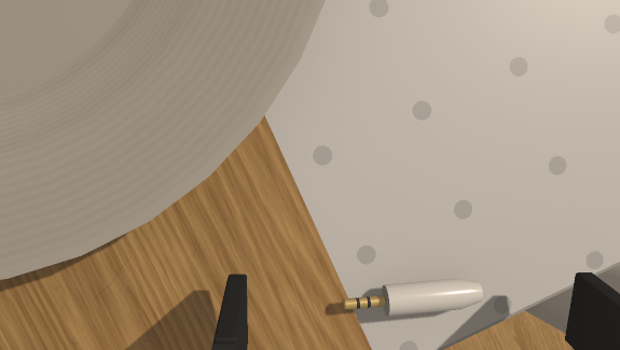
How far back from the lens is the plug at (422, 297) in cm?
~17.0 cm

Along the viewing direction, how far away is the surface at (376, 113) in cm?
~17.7 cm

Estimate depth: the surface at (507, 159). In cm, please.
~18.3 cm

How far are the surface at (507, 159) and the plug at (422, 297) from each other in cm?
~5.5 cm

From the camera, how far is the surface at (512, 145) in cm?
~18.3 cm

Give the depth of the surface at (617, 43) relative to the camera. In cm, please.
~18.6 cm

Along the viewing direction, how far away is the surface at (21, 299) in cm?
~16.6 cm

